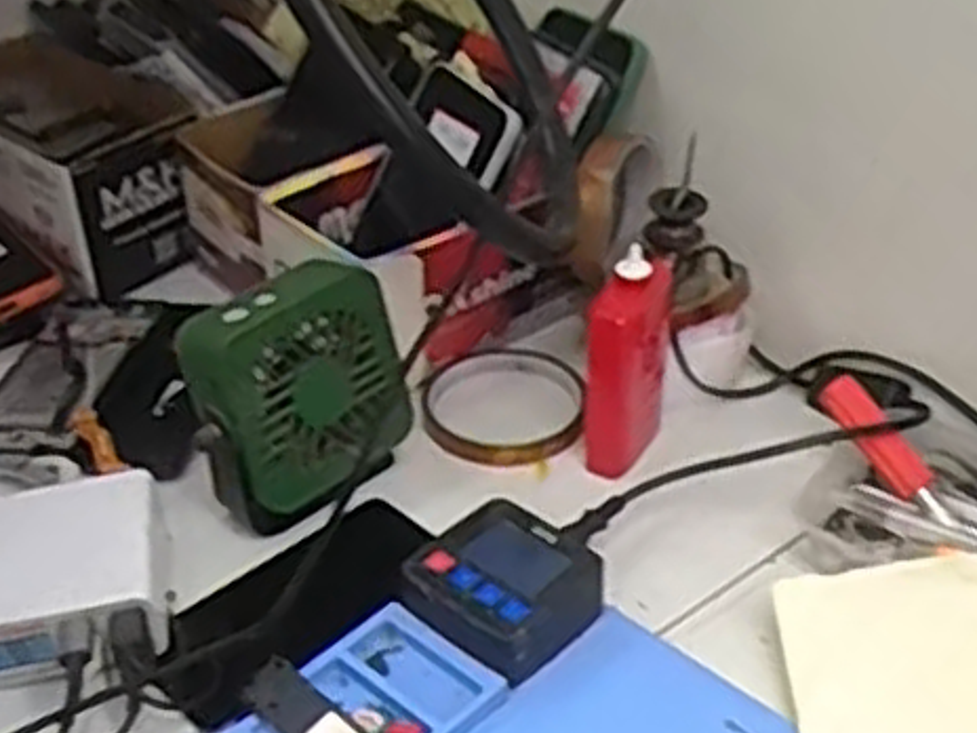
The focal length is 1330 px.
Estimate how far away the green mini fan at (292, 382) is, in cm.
63.8
